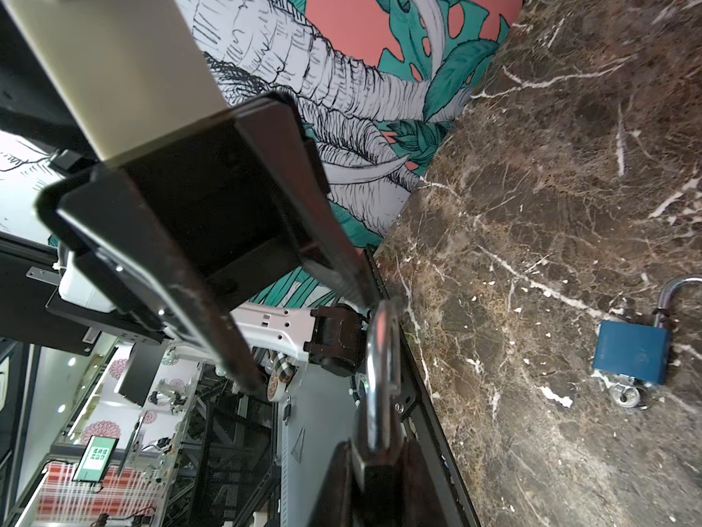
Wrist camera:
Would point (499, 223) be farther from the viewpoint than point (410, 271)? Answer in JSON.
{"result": false}
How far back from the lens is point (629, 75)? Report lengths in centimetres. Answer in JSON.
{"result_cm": 32.4}
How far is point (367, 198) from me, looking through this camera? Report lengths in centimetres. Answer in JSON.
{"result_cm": 72.3}
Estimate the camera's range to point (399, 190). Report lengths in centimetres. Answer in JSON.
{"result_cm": 72.5}
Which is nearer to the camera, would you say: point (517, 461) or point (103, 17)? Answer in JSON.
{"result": "point (103, 17)"}
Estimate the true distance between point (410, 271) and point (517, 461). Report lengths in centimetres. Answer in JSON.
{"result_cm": 32.8}
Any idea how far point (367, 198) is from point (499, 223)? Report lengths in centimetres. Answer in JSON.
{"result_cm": 35.7}
